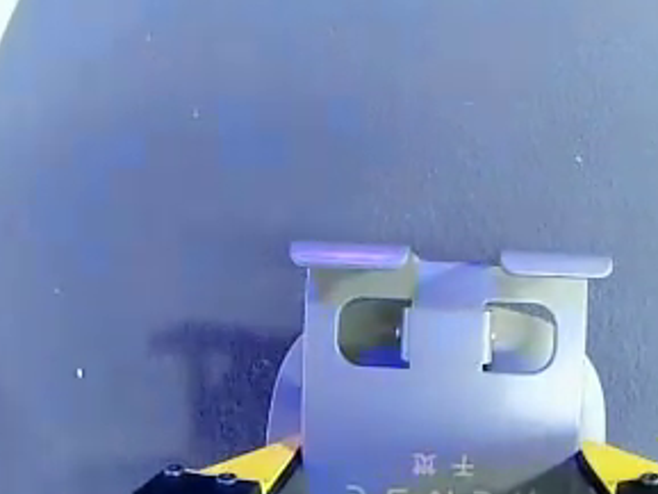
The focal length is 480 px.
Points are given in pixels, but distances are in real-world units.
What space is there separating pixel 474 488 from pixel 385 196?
0.291 ft

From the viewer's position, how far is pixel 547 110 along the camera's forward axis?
14.2 cm

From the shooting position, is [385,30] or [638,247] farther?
[385,30]

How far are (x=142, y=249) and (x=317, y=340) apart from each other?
8.7cm

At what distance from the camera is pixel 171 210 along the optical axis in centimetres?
15.8

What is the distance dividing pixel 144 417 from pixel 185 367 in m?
0.025

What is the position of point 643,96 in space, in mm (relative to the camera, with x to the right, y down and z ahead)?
(107, -55, 137)

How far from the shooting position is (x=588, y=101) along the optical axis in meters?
0.140

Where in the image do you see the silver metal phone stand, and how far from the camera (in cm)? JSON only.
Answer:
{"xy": [438, 417], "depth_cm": 9.3}

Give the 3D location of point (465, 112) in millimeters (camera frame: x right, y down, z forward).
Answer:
(43, -44, 147)

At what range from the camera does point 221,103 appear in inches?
6.35

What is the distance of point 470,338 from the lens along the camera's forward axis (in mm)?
94

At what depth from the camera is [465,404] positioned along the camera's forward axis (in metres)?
0.092

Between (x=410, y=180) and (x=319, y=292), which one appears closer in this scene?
(x=319, y=292)

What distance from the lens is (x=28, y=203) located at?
0.172m

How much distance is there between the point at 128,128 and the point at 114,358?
0.269 ft

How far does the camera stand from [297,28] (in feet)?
0.531

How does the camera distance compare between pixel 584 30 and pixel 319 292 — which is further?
pixel 584 30
